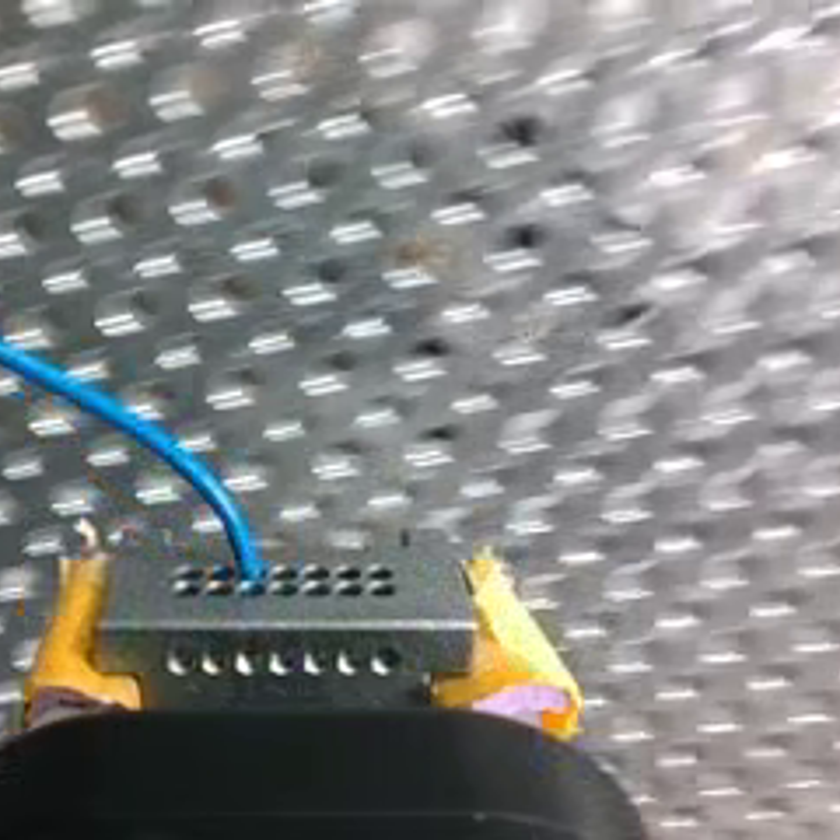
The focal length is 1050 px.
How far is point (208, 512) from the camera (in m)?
0.238
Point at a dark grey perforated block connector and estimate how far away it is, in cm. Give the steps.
Position in the image: (330, 635)
Edge pixels: (103, 624), (470, 624)
Apparent size = 470 - 103 = 367 px
Actual size ≈ 3.9 cm
Distance = focal length · actual size / apparent size = 1050 · 3.9 / 367 = 11.2 cm
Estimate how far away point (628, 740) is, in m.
0.254
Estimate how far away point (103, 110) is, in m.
0.202
